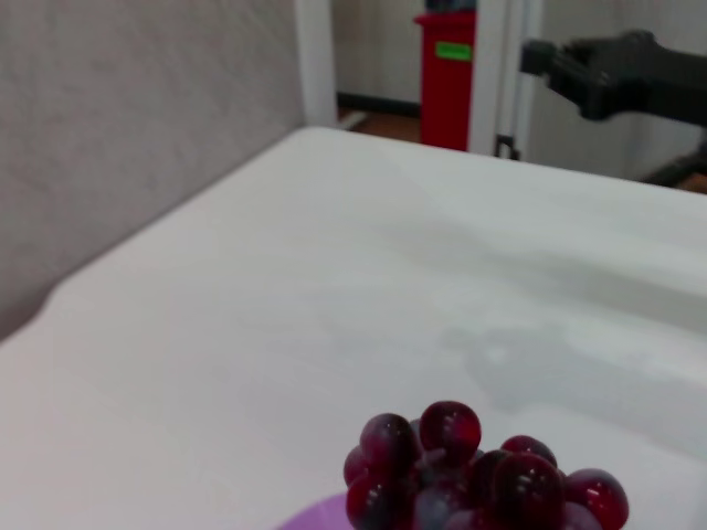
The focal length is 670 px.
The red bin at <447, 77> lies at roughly 144.9 centimeters from the camera.
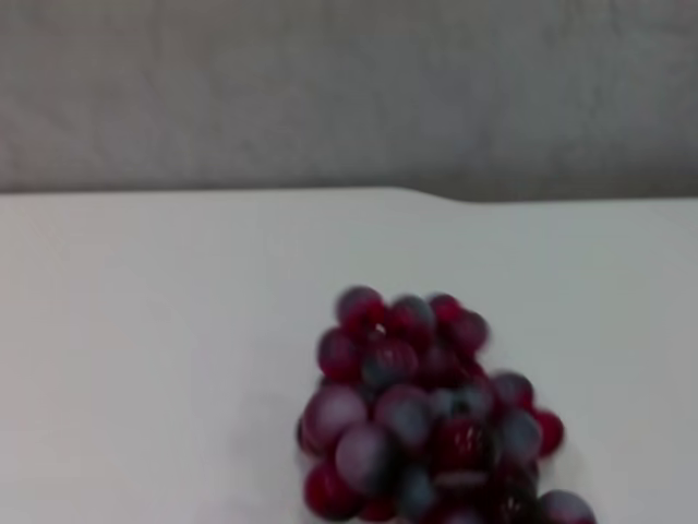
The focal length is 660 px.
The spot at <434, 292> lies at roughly 33.6 centimeters from the camera.
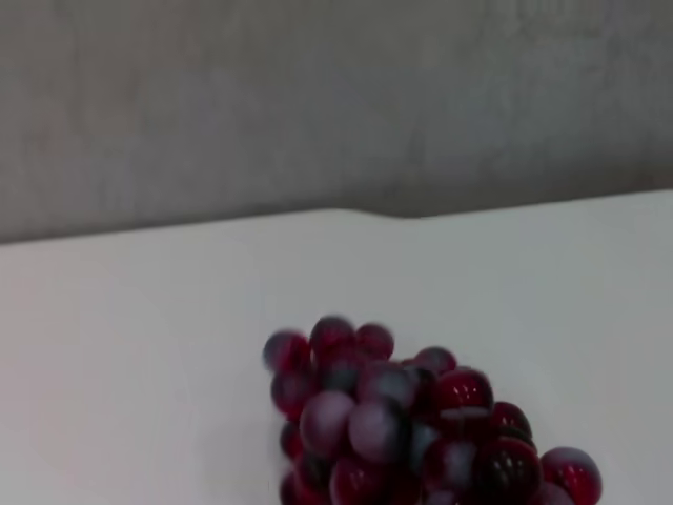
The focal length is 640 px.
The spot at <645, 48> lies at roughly 39.6 centimeters from the camera.
